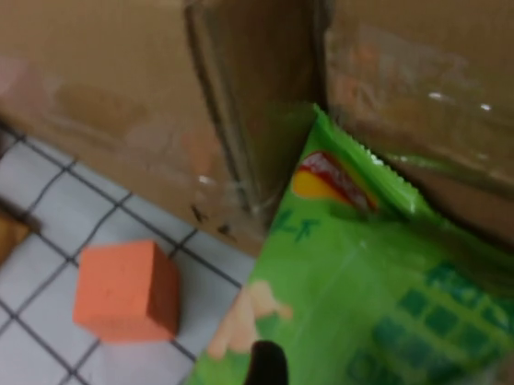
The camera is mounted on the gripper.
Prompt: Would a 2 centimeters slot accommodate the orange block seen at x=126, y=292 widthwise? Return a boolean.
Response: false

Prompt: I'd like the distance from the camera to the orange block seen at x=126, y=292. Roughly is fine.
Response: 24 centimeters

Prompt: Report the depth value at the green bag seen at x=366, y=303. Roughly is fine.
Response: 17 centimeters

